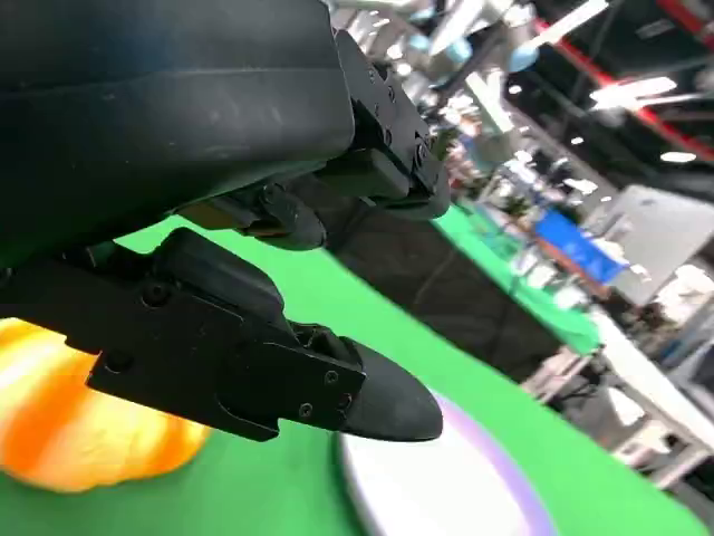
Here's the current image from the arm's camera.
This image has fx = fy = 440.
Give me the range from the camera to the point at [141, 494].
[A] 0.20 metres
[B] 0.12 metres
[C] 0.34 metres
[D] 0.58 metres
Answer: A
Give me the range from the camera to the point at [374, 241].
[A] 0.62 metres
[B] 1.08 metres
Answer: B
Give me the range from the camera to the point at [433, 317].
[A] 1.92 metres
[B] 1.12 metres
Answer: B
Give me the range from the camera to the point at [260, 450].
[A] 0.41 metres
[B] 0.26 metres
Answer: B
